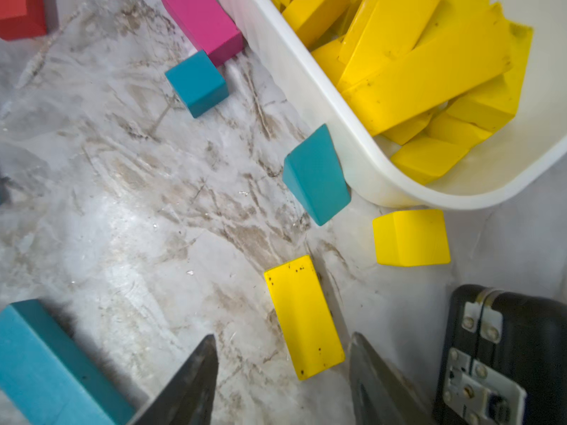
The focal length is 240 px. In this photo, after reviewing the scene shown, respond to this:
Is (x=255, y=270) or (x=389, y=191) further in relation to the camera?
(x=255, y=270)

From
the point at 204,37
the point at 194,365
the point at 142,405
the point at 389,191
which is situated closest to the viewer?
the point at 194,365

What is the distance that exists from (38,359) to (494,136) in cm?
29.7

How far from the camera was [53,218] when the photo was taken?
153mm

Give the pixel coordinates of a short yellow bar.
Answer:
(303,316)

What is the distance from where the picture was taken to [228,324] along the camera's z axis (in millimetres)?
150

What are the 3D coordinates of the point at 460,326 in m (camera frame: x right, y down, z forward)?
(0.104, 0.062, 0.140)

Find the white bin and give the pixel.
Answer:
[291,73]

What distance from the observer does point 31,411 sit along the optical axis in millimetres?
125

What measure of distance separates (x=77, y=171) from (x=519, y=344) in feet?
0.859

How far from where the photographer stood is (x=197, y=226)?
0.517 feet

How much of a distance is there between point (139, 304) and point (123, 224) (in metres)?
0.049

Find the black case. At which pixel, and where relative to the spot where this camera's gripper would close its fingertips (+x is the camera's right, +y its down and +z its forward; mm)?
[537, 349], offset (108, 5, 7)

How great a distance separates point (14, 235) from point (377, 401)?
0.216 metres

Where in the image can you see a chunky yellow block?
(410,236)

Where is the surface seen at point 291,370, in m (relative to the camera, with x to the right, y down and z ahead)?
(0.005, 0.092, 0.149)

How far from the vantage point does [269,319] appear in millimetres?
152

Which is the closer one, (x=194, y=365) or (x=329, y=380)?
(x=194, y=365)

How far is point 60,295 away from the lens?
14.7 cm

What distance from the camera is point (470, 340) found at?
0.131 meters

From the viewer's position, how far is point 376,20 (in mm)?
135
